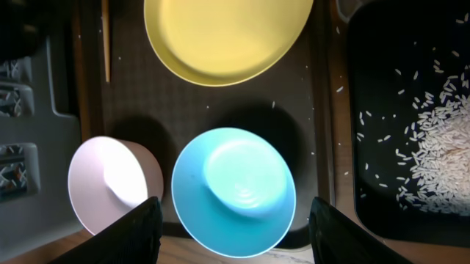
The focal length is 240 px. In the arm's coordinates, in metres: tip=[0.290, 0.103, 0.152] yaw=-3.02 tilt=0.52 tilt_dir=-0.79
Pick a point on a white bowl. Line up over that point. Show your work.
White bowl: at (114, 182)
Where the gripper would land: (284, 162)
Gap right in the image ~ -0.224 m
Gap up in the image ~ -0.041 m
Image right, in the arm's axes = (cos(yaw), sin(yaw)) = (cos(-3.02), sin(-3.02)) = (-0.993, -0.121)
Image up, in the arm's axes = (-sin(yaw), cos(yaw)) = (0.121, -0.993)
Move = gap right * image right + gap up * image up = -0.224 * (-0.993, -0.121) + (-0.041) * (0.121, -0.993) = (0.217, 0.068) m
New position = tip + move = (0.290, 0.103) + (0.217, 0.068) = (0.507, 0.171) m
Distance to move = sqrt(0.217**2 + 0.068**2) = 0.227 m
Lined up before moving (within 0.02 m)? 0.227 >= 0.02, so no
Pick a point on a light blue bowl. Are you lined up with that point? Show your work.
Light blue bowl: at (234, 192)
Where the gripper would land: (284, 162)
Gap right in the image ~ -0.054 m
Gap up in the image ~ -0.036 m
Image right, in the arm's axes = (cos(yaw), sin(yaw)) = (cos(-3.02), sin(-3.02)) = (-0.993, -0.121)
Image up, in the arm's axes = (-sin(yaw), cos(yaw)) = (0.121, -0.993)
Move = gap right * image right + gap up * image up = -0.054 * (-0.993, -0.121) + (-0.036) * (0.121, -0.993) = (0.049, 0.042) m
New position = tip + move = (0.290, 0.103) + (0.049, 0.042) = (0.339, 0.145) m
Distance to move = sqrt(0.049**2 + 0.042**2) = 0.065 m
Lined up (within 0.02 m)? 0.065 >= 0.02, so no
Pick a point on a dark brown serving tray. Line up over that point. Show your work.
Dark brown serving tray: at (308, 139)
Where the gripper would land: (284, 162)
Gap right in the image ~ 0.023 m
Gap up in the image ~ 0.024 m
Image right, in the arm's axes = (cos(yaw), sin(yaw)) = (cos(-3.02), sin(-3.02)) = (-0.993, -0.121)
Image up, in the arm's axes = (-sin(yaw), cos(yaw)) = (0.121, -0.993)
Move = gap right * image right + gap up * image up = 0.023 * (-0.993, -0.121) + 0.024 * (0.121, -0.993) = (-0.020, -0.027) m
New position = tip + move = (0.290, 0.103) + (-0.020, -0.027) = (0.270, 0.076) m
Distance to move = sqrt((-0.020)**2 + (-0.027)**2) = 0.034 m
Lined up before moving (within 0.02 m)? 0.034 >= 0.02, so no
